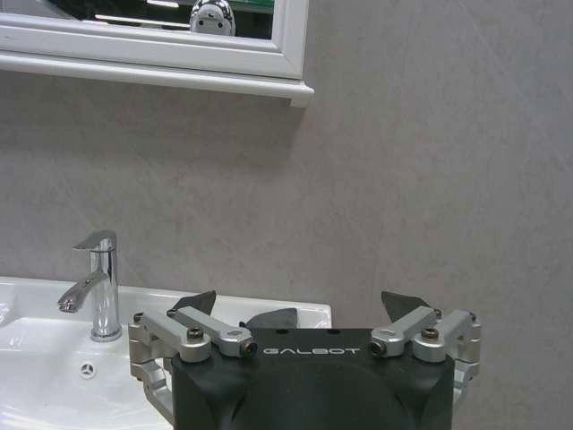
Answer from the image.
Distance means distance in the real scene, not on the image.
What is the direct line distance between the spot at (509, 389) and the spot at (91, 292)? approx. 82 centimeters
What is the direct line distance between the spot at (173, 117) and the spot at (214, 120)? approx. 7 centimeters
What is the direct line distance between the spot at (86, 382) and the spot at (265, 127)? approx. 51 centimeters
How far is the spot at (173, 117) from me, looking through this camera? approx. 60 centimeters
